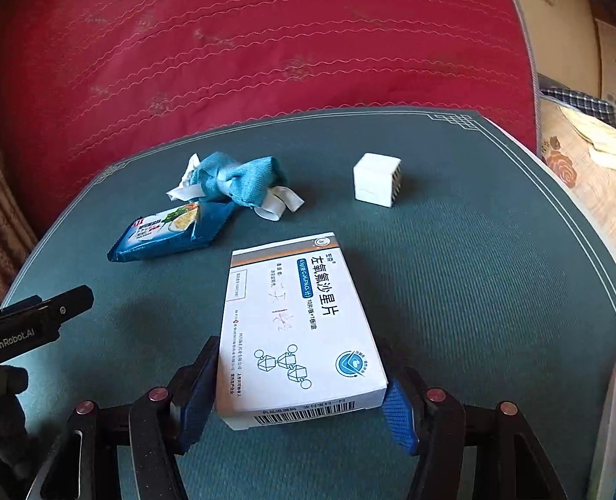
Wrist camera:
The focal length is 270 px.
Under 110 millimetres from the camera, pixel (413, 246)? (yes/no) no
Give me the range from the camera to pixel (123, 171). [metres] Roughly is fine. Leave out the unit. 0.41
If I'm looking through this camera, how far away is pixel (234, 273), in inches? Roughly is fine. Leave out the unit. 6
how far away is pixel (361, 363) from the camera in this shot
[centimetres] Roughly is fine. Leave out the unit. 9
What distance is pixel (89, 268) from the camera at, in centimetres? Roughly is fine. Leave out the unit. 21
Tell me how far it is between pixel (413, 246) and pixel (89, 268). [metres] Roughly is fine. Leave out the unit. 0.30
